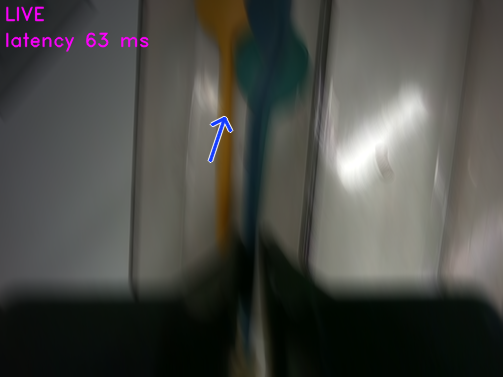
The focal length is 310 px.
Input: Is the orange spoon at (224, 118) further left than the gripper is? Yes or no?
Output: yes
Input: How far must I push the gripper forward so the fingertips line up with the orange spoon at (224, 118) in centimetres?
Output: The orange spoon at (224, 118): 6.9 cm.
